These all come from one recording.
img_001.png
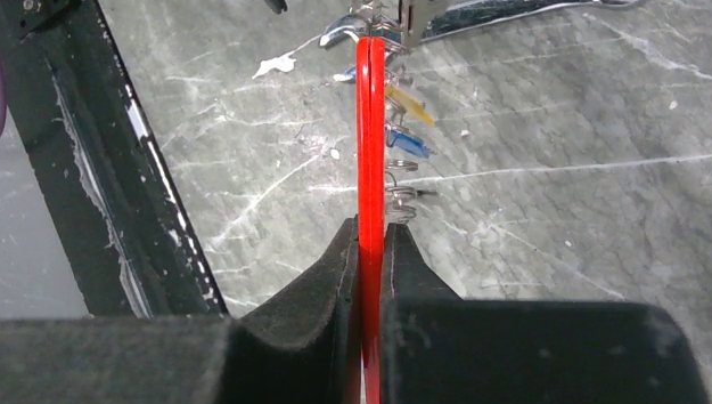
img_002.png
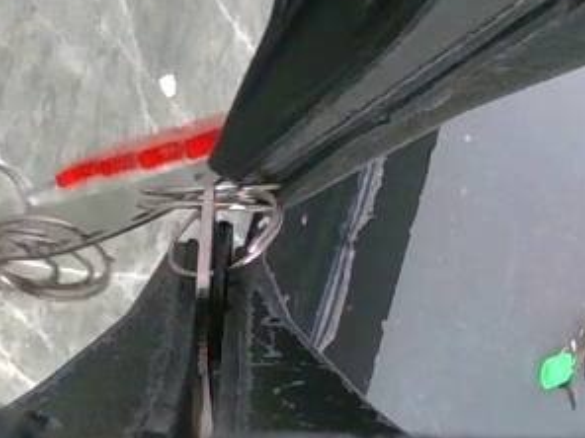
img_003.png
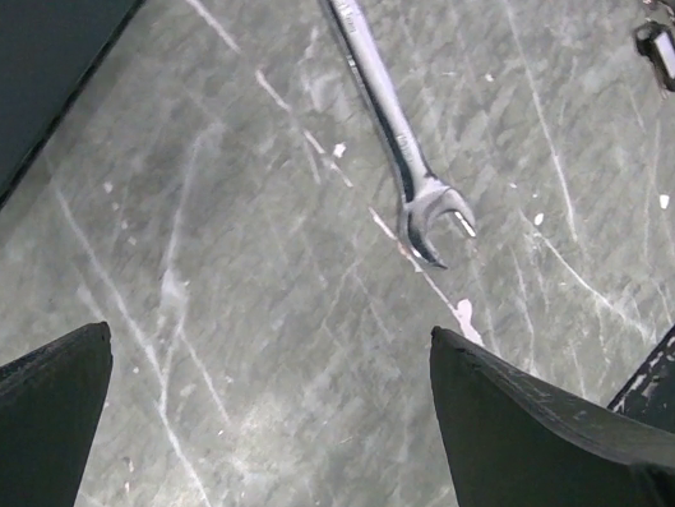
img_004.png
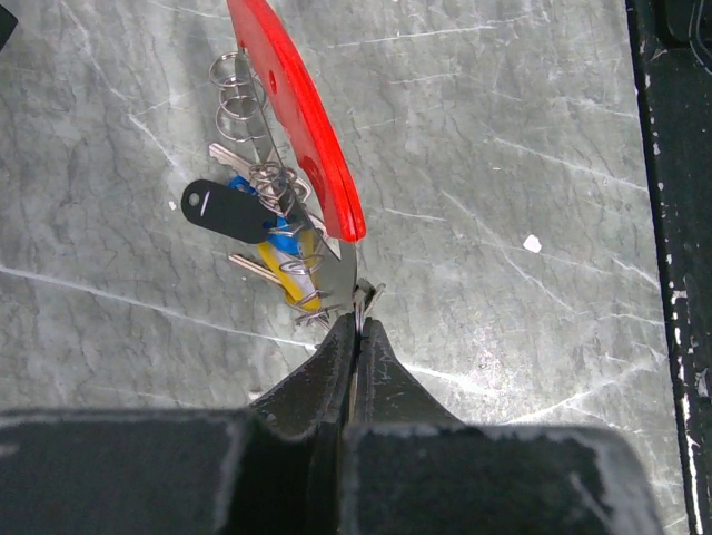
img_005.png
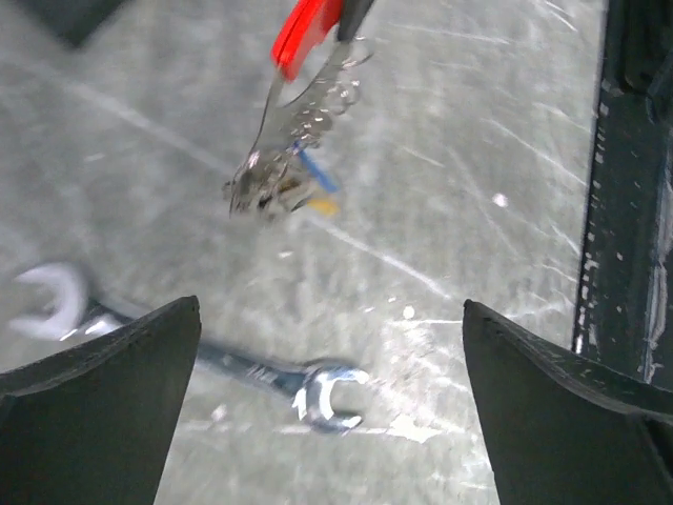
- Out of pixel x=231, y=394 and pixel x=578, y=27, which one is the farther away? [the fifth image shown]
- Looks like pixel x=578, y=27.
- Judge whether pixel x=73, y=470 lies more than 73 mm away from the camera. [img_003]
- Yes.
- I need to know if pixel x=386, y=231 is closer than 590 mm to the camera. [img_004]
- Yes.
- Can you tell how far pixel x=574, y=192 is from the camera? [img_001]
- Close to 309 mm.
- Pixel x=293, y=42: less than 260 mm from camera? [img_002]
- Yes.
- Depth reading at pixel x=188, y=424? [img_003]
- Its depth is about 288 mm.
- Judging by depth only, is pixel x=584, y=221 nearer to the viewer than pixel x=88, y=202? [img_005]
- No.
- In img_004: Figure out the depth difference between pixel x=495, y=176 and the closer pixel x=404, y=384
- Roughly 156 mm.
